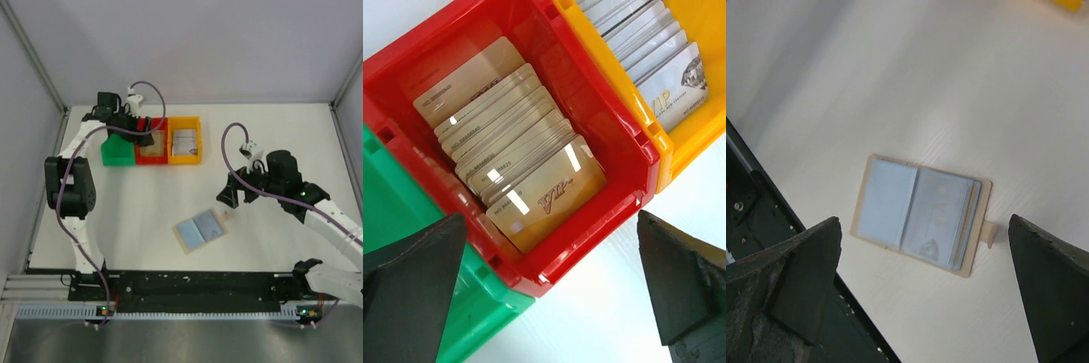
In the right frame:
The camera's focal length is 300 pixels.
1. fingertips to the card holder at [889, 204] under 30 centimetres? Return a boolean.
True
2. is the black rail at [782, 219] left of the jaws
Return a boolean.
True
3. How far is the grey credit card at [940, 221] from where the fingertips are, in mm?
171 millimetres
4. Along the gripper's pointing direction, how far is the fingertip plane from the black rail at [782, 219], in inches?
6.0 inches
